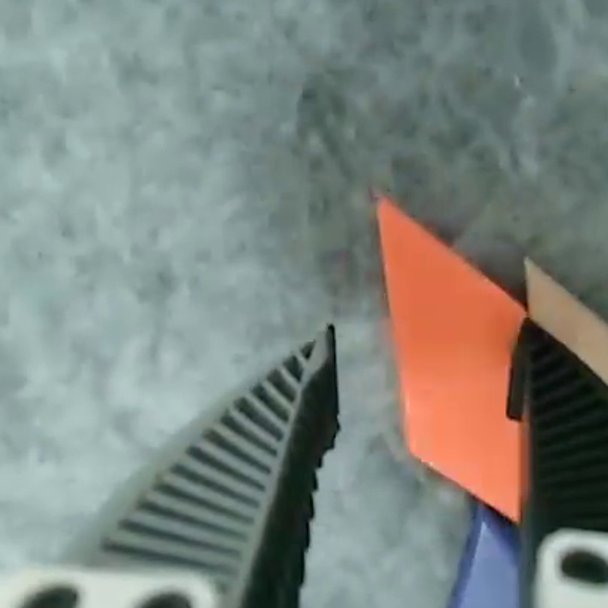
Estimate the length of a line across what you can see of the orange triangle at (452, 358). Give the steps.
Physical span ≈ 2.1 cm
Edges: (397, 365), (512, 351)
Span in the image = √((512 − 397)² + (365 − 351)²) = 116 px
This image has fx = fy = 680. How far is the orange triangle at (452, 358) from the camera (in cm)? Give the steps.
Depth = focal length × physical span / span in the image = 680 × 2.1 / 116 = 12.3 cm
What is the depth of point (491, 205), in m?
0.125
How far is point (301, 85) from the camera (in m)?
0.118
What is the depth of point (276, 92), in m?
0.119
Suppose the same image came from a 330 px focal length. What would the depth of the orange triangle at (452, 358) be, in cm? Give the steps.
Depth = focal length × physical span / span in the image = 330 × 2.1 / 116 = 6.0 cm
